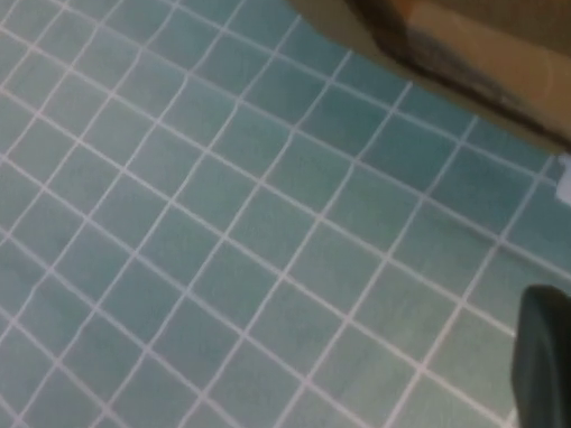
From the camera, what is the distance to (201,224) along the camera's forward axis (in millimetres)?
435

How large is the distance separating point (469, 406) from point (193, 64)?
29.6 cm

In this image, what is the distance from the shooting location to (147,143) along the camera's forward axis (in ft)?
1.556

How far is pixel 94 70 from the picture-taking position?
518 mm

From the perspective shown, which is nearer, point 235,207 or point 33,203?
point 235,207

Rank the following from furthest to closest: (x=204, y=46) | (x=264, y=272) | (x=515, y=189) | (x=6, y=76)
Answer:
(x=6, y=76) → (x=204, y=46) → (x=264, y=272) → (x=515, y=189)

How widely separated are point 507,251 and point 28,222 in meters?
0.325

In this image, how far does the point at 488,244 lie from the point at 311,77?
6.42 inches

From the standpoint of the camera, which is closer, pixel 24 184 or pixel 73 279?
pixel 73 279

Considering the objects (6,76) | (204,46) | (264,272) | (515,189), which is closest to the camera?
(515,189)

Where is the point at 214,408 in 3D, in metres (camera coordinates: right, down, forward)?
(-0.040, 0.110, 0.387)

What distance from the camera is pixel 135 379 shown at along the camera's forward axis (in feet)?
1.349

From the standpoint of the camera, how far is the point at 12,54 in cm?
55.5

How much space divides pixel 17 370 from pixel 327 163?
0.782 ft

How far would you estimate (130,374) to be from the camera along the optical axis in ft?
1.357

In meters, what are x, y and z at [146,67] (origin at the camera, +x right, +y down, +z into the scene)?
(-0.102, -0.108, 0.501)

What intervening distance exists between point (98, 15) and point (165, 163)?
0.514 ft

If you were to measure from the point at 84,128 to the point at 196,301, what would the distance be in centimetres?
17.1

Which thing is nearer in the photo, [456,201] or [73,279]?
[456,201]

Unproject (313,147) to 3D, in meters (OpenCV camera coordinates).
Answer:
(0.018, -0.042, 0.427)

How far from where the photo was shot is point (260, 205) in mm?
425

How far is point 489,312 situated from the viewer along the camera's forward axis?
353 mm

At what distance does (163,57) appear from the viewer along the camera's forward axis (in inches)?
19.61
